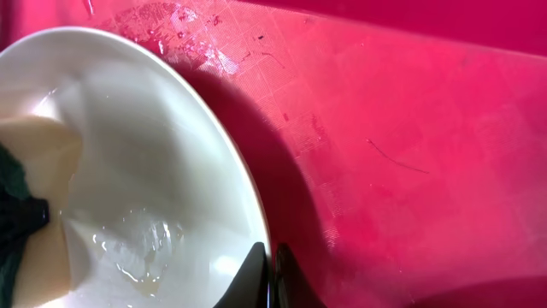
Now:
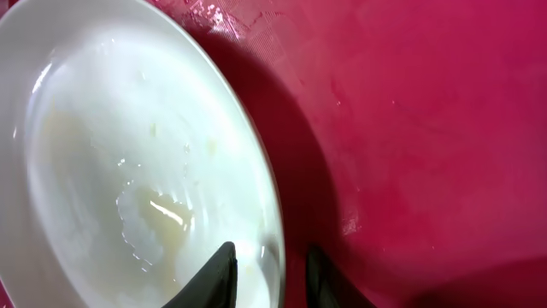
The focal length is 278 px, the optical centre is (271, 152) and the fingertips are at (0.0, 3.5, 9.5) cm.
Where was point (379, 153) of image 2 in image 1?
[355, 184]
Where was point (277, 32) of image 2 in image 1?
[263, 70]
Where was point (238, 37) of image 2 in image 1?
[227, 72]
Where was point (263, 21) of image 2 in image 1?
[251, 60]
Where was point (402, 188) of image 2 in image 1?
[376, 214]
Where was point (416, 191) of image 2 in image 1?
[388, 217]
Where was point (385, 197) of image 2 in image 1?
[360, 221]
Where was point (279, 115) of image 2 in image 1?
[263, 146]
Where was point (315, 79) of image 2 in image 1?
[298, 116]
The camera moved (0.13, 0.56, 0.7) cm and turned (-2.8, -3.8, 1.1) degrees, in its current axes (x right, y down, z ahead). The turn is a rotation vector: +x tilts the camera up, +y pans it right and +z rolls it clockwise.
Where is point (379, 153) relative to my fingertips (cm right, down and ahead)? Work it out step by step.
Match in image 1: (355, 184)
Lens distortion: small
With the camera's turn undone = (355, 184) rotated by (2.8, 3.8, -1.1) degrees = (376, 169)
Disparity in y = 169 − 153 = 16 px
Pixels from centre = 169 − 152 = 17 px
Depth = (focal length × move down − pixels from centre × move ahead) ÷ disparity = (278 × 0.56 − 17 × 0.7) ÷ 16 = (155.68 − 11.9) ÷ 16 = 143.78 ÷ 16 = 9.0 cm
Right of the camera = (x − centre x) × depth ÷ focal length = (379 − 271) × 9.0 ÷ 278 = 3.5 cm
Down from the camera = (y − centre y) × depth ÷ focal length = (153 − 152) × 9.0 ÷ 278 = 0.0 cm
Offset = (right, down, depth) − fingertips = (3.5, 0.0, 9.0) − (0.0, 3.5, 9.5) = (3.5, -3.5, -0.5) cm
Would the fingertips close on that exact spot? no
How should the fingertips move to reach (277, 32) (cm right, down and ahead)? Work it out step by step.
Match in image 1: (263, 70)
Lens distortion: small
With the camera's turn undone = (263, 70) rotated by (2.8, 3.8, -1.1) degrees = (280, 55)
Disparity in y = 55 − 32 = 23 px
Pixels from centre = 55 − 152 = -97 px
Depth = (focal length × move down − pixels from centre × move ahead) ÷ disparity = (278 × 0.56 − (-97) × 0.7) ÷ 23 = (155.68 − (-67.9)) ÷ 23 = 223.58 ÷ 23 = 9.7 cm
Right of the camera = (x − centre x) × depth ÷ focal length = (277 − 271) × 9.7 ÷ 278 = 0.2 cm
Down from the camera = (y − centre y) × depth ÷ focal length = (32 − 152) × 9.7 ÷ 278 = -4.2 cm
Offset = (right, down, depth) − fingertips = (0.2, -4.2, 9.7) − (0.0, 3.5, 9.5) = (0.2, -7.7, 0.2) cm
Would the fingertips close on that exact spot? no
